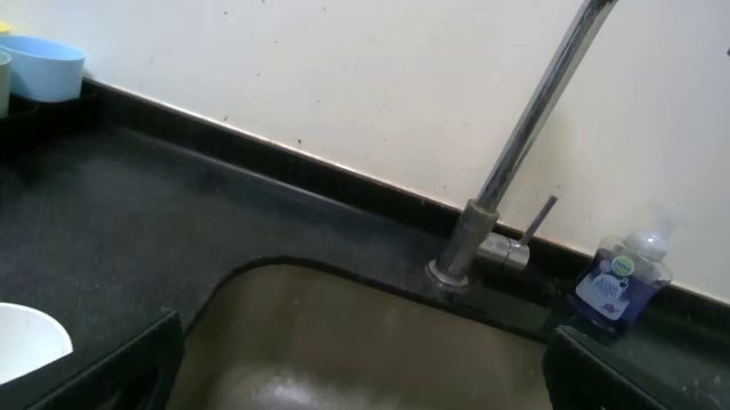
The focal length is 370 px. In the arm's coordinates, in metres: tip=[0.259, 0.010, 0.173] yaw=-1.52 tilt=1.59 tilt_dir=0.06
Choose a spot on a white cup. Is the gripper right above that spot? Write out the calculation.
White cup: at (29, 335)
Where the gripper would land: below the image
Offset right in the image ≈ -0.174 m
Offset up in the image ≈ 0.097 m
Image right, in the arm's axes = (cos(yaw), sin(yaw)) = (cos(-1.52), sin(-1.52)) = (0.051, -0.999)
Image up, in the arm's axes = (-sin(yaw), cos(yaw)) = (0.999, 0.051)
Move = offset right × image right + offset up × image up = -0.174 × (0.051, -0.999) + 0.097 × (0.999, 0.051) = (0.088, 0.179) m
Target = tip + move = (0.259, 0.010) + (0.088, 0.179) = (0.347, 0.189) m
Distance to move = √(0.088² + 0.179²) = 0.199 m
Lined up (within 0.02 m)? 0.199 ≥ 0.02, so no
